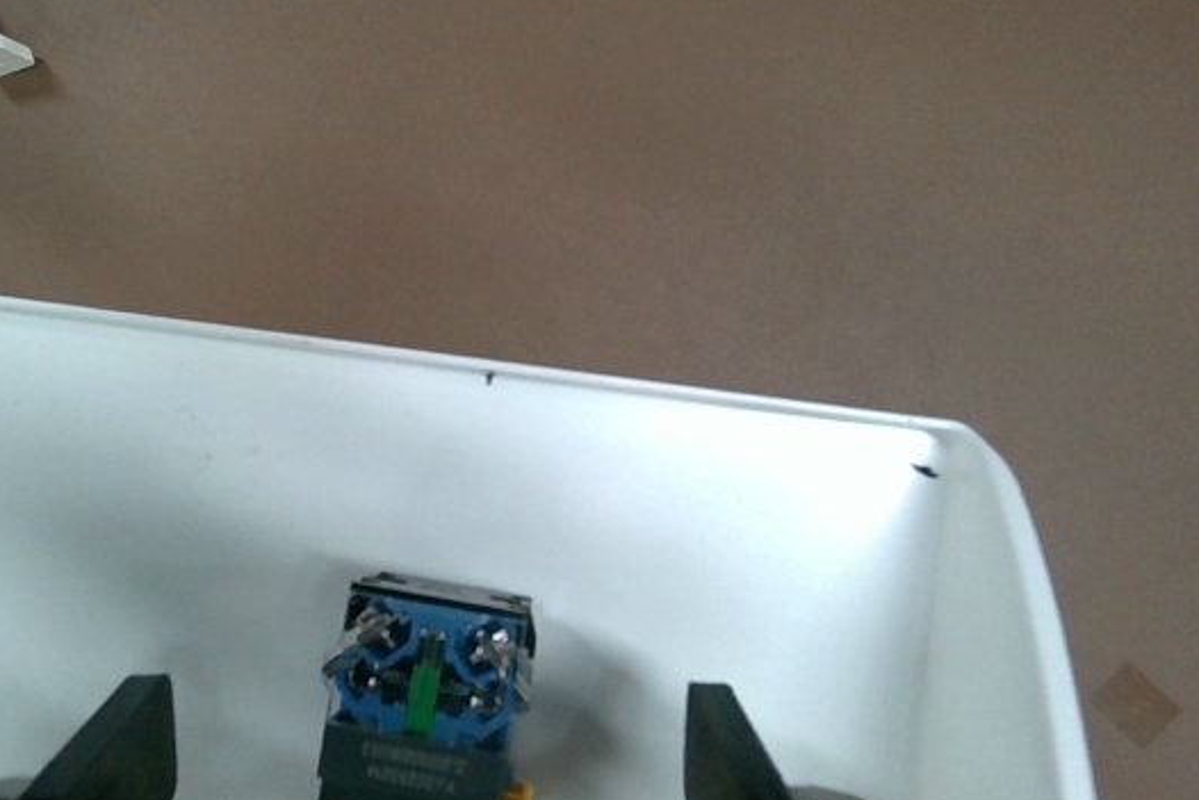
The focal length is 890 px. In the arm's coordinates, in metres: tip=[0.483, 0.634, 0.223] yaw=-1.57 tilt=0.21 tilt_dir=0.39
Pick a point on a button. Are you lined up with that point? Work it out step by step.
Button: pixel (427, 705)
Where the gripper would land: (441, 692)
Error right in the picture: about -0.003 m
Error up in the picture: about -0.002 m
Picture right, in the arm's axes = (cos(yaw), sin(yaw)) = (cos(-1.57), sin(-1.57)) = (0.001, -1.000)
Picture up, in the arm's axes = (-sin(yaw), cos(yaw)) = (1.000, 0.001)
Move = error right * picture right + error up * picture up = -0.003 * (0.001, -1.000) + (-0.002) * (1.000, 0.001) = (-0.002, 0.003) m
Target = tip + move = (0.483, 0.634) + (-0.002, 0.003) = (0.481, 0.637) m
Length of the move = sqrt((-0.002)^2 + 0.003^2) = 0.004 m
Lined up (within 0.02 m)? 0.004 < 0.02, so yes
